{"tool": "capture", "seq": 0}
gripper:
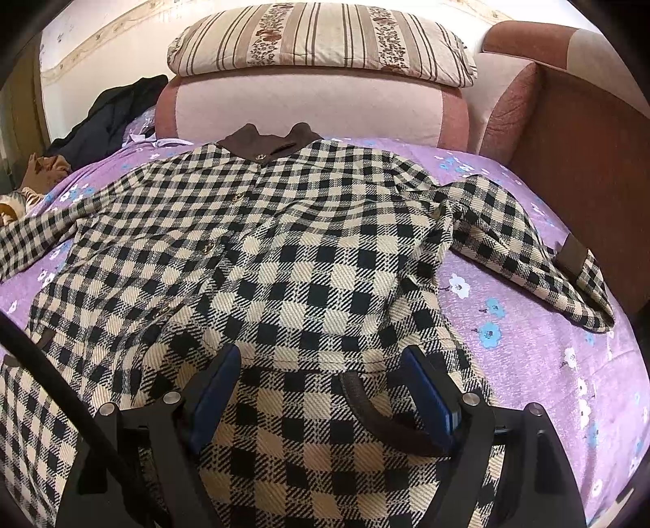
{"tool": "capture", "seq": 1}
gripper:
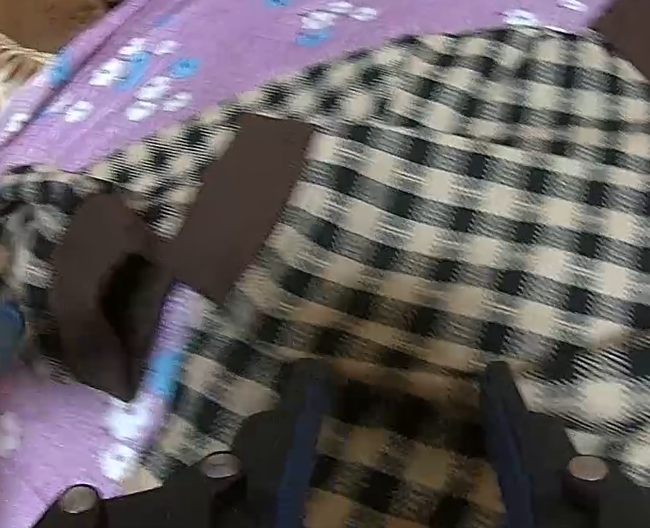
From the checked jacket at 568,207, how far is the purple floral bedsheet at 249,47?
291 mm.
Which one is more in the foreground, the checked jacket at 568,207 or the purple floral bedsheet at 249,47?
The checked jacket.
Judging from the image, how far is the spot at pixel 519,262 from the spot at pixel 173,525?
188 mm.
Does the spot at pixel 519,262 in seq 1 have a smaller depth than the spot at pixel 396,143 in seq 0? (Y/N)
Y.
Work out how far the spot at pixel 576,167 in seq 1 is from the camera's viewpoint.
228 mm.
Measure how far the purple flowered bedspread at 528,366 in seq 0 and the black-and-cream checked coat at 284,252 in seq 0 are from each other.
222 mm.
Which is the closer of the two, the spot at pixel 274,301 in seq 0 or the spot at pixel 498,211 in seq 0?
The spot at pixel 274,301 in seq 0.
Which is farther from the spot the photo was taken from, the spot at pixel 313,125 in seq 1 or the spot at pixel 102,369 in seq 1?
The spot at pixel 313,125 in seq 1.
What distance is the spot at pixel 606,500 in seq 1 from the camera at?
62 mm.
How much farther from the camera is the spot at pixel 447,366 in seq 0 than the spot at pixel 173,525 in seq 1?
62 mm.
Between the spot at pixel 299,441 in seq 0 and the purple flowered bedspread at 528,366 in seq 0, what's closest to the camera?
The spot at pixel 299,441 in seq 0.
